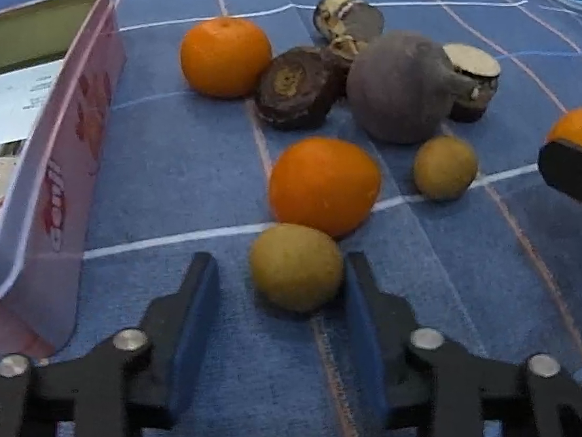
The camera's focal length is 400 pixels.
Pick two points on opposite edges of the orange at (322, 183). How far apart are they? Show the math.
True size: about 3.6 cm
Edges: (272, 170), (376, 199)
Size in the image = sqrt((376 - 272)^2 + (199 - 170)^2) = 108 px
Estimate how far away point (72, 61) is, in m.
0.146
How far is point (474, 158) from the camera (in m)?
0.141
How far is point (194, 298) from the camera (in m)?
0.095
